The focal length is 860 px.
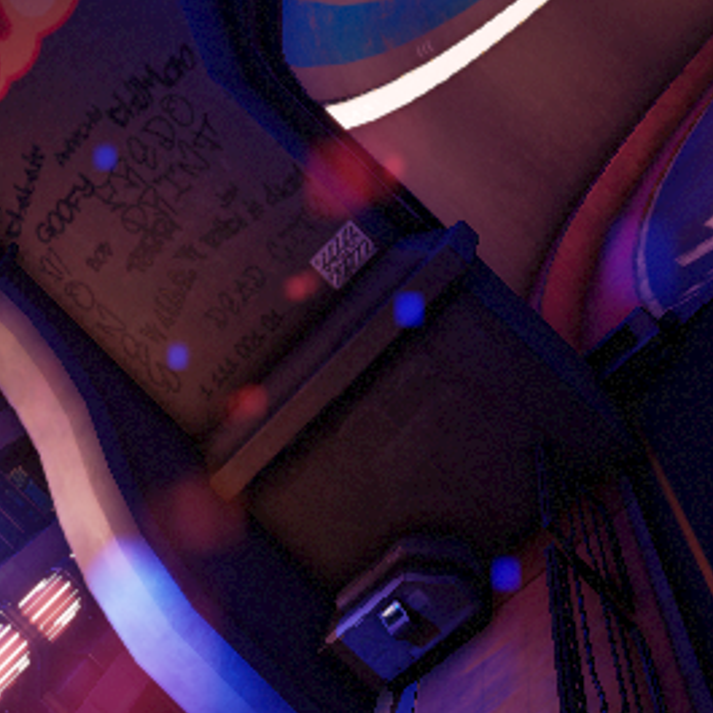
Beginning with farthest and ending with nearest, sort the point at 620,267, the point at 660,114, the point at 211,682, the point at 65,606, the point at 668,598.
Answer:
the point at 660,114 → the point at 620,267 → the point at 65,606 → the point at 211,682 → the point at 668,598

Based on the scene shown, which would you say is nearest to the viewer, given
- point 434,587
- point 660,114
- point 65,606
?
point 434,587

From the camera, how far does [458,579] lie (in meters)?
11.7

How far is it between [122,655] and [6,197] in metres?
7.80

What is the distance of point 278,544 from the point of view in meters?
13.8

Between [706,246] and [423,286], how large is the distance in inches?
370

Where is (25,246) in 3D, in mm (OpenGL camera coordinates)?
(-5583, 1855, -13907)

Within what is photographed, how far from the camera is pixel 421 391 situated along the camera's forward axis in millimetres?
12944

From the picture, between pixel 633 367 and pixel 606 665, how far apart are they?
7.51m

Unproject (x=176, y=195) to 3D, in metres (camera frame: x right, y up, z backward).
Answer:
(-2.89, 2.55, -13.30)

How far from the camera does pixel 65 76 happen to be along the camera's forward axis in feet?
43.1

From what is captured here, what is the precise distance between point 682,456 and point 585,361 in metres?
4.49

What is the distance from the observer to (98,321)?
1400 cm

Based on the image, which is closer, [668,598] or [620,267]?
[668,598]

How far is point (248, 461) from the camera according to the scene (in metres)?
13.3

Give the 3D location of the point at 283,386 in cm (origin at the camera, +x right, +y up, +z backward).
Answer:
(-119, -45, -1341)

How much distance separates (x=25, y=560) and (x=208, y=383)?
13.8ft

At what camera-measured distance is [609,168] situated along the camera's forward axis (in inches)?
1284

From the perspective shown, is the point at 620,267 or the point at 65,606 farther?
the point at 620,267

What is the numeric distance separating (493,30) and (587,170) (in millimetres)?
7442

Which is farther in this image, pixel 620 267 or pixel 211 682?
pixel 620 267

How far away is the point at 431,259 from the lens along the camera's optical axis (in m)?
12.2

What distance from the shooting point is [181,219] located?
1337 cm
